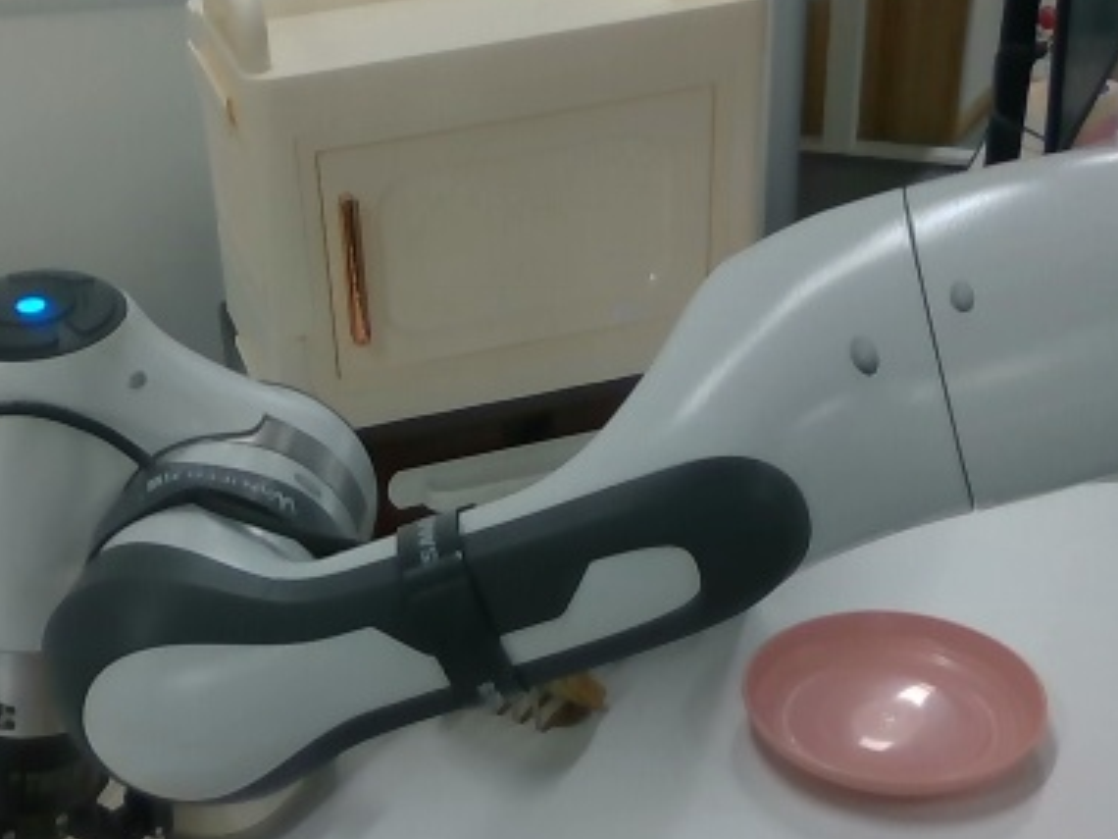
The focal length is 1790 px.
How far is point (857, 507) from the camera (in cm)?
57.0
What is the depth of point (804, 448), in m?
0.555
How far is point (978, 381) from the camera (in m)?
0.549
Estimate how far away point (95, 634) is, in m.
0.587
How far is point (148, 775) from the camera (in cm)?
59.9
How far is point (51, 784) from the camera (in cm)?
75.6
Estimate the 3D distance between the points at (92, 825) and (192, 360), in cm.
25.9
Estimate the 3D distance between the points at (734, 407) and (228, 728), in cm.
19.1
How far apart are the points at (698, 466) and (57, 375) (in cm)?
22.5
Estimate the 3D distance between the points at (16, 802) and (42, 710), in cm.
6.0
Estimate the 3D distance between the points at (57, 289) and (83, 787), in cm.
22.9
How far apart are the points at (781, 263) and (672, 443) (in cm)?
7.5
